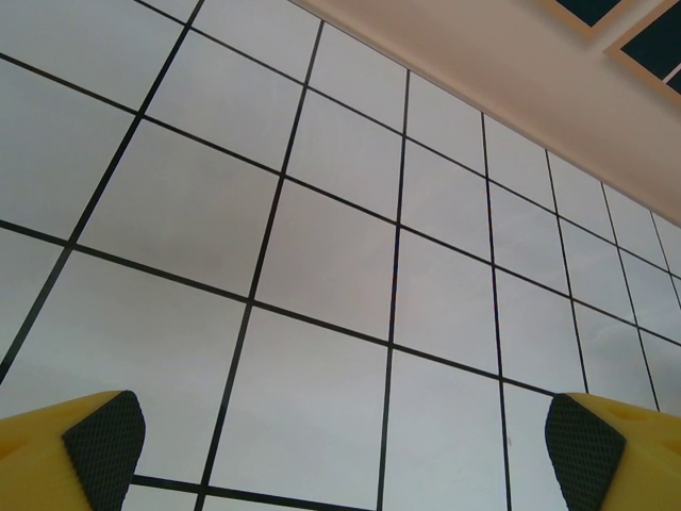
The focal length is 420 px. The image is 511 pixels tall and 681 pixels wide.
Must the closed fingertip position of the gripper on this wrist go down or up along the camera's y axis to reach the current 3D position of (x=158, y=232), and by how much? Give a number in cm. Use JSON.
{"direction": "up", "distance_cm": 4.9}

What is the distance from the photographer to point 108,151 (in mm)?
250

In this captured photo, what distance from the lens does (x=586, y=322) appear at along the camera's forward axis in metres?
0.398

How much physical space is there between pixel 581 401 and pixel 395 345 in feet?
0.679

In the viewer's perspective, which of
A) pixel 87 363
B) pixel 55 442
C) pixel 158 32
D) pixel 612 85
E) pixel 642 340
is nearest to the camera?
pixel 55 442

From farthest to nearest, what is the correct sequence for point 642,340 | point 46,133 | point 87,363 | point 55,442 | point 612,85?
1. point 612,85
2. point 642,340
3. point 46,133
4. point 87,363
5. point 55,442

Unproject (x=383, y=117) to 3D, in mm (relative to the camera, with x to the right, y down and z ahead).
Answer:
(41, -128, 384)

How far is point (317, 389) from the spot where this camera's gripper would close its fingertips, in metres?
0.161

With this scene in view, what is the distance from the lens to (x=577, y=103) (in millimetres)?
485

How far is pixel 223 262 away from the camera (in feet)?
0.836

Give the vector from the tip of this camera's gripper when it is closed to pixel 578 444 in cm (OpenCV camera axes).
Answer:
(4.6, 0.3, -1.1)

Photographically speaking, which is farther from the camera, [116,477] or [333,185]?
[333,185]

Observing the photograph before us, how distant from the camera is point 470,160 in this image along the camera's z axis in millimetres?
420

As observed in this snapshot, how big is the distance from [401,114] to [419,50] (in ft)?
0.332

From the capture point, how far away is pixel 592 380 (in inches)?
14.42

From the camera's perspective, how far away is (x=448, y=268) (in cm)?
34.2

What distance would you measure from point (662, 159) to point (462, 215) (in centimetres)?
35.7

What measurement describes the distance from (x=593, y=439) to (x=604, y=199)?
535mm

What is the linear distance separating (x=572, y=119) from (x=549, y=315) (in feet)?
0.886

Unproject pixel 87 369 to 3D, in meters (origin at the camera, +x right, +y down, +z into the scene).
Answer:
(-0.120, 0.053, 0.199)

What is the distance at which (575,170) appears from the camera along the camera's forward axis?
0.515 m

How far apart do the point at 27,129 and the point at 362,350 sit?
0.235 metres

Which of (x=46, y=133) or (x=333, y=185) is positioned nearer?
(x=46, y=133)

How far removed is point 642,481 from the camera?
6.6cm

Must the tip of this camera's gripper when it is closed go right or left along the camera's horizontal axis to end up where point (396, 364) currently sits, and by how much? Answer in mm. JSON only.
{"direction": "right", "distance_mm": 37}

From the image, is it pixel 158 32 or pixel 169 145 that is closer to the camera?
pixel 169 145

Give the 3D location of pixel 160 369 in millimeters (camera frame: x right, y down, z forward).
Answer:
(-91, 57, 214)
